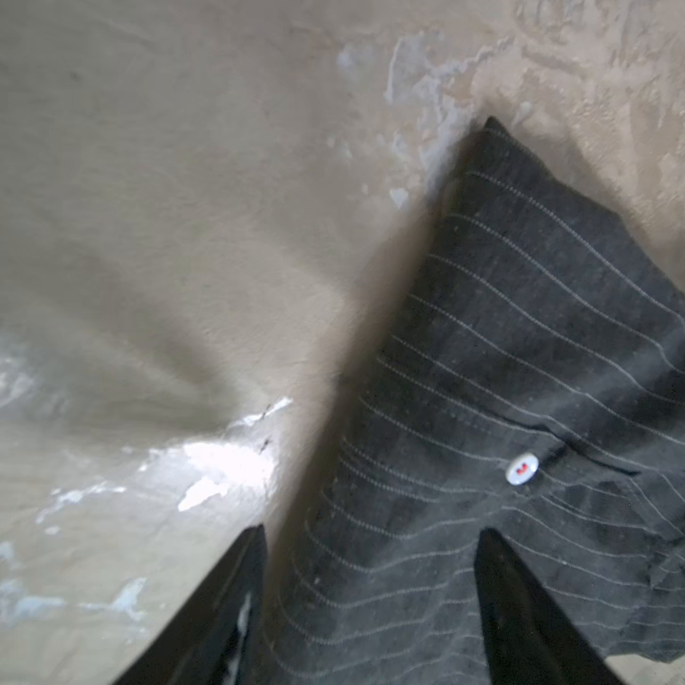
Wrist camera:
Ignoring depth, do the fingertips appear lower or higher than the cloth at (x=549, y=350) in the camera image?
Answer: Lower.
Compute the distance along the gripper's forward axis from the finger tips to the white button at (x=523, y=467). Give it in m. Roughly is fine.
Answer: 0.03 meters.
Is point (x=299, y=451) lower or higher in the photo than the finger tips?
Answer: Higher.
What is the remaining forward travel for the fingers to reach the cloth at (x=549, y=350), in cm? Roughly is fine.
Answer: 4 centimeters.
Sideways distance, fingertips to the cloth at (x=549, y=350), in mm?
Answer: 55 millimeters right.
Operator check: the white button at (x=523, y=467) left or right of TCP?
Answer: Right.
